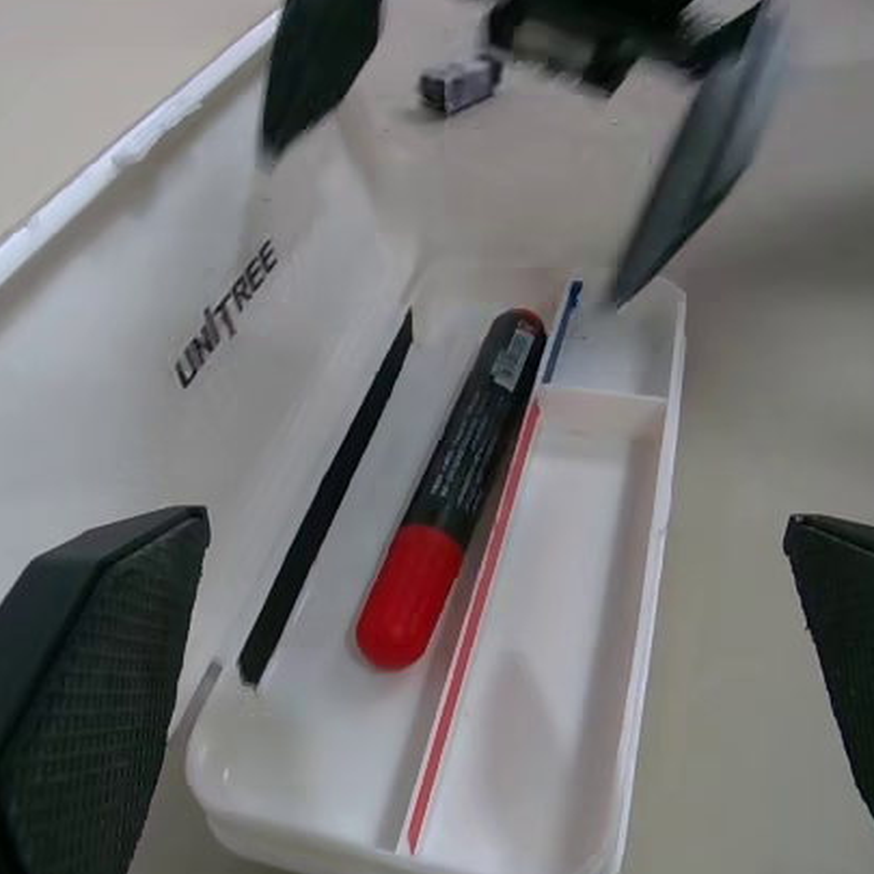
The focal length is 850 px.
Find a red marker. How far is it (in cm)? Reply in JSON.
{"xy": [408, 594], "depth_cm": 20.0}
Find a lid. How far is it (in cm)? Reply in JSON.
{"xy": [173, 339], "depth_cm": 18.7}
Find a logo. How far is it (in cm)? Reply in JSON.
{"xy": [221, 324], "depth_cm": 20.6}
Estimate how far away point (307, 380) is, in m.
0.25
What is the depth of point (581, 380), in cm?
25.0
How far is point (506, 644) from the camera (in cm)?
20.1
